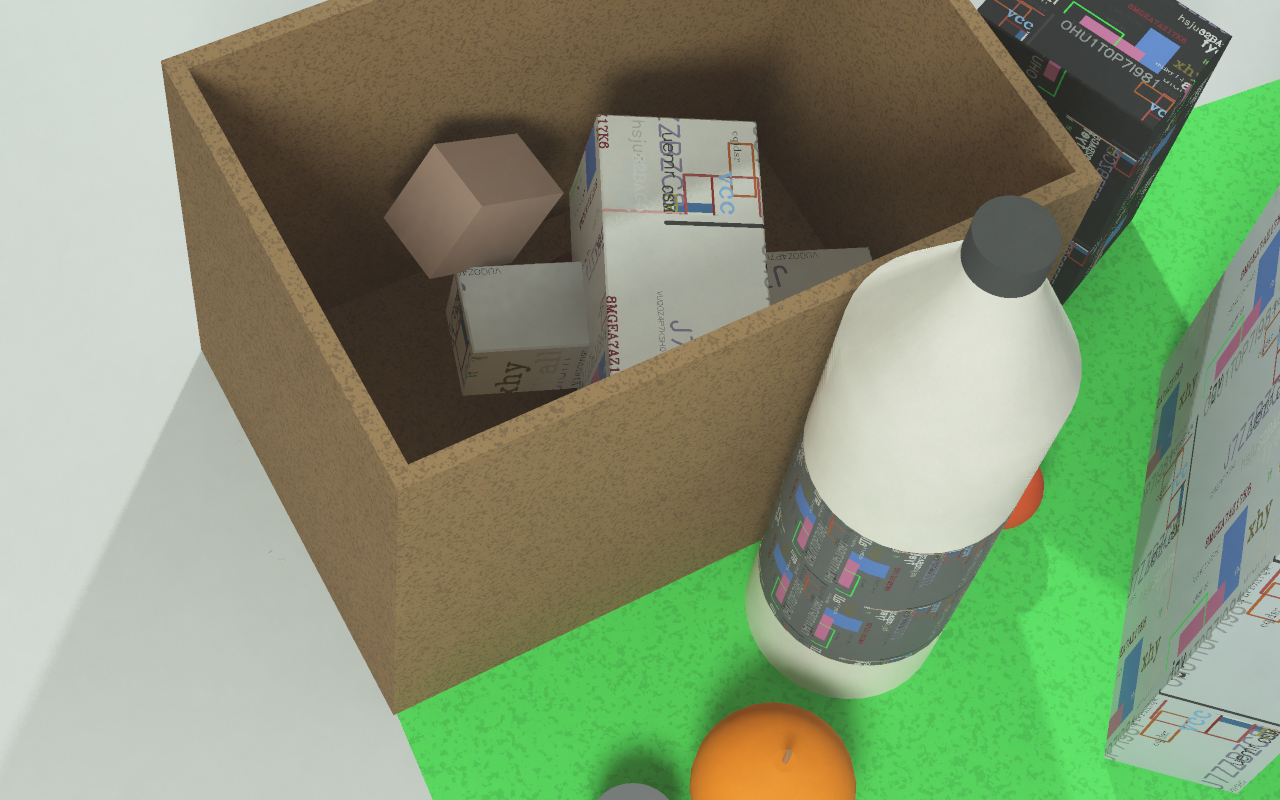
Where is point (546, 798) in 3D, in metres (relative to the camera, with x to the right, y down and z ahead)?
(-0.040, 0.169, 0.942)

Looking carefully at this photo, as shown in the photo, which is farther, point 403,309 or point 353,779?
point 403,309

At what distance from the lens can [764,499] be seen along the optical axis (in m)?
0.96

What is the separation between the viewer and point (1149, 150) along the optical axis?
0.99 meters

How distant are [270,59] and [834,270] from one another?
0.28 m

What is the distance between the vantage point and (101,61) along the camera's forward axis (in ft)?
3.60

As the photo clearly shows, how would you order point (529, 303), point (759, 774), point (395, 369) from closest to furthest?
point (759, 774) < point (529, 303) < point (395, 369)

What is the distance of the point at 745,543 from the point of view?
1.00 m

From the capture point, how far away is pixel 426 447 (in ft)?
3.32

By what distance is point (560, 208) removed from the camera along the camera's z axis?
3.521 feet

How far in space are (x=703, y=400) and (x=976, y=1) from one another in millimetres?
429

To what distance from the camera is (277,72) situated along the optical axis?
34.03 inches

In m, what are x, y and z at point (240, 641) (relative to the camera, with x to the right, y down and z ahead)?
(-0.173, 0.104, 0.962)

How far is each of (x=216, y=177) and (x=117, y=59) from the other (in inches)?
11.88

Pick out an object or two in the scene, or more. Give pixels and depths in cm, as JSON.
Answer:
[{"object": "bottle", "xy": [914, 453], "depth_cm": 77.8}]

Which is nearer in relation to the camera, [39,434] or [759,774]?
[759,774]

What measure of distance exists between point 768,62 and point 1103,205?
0.567 ft

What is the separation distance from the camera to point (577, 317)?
3.116 feet
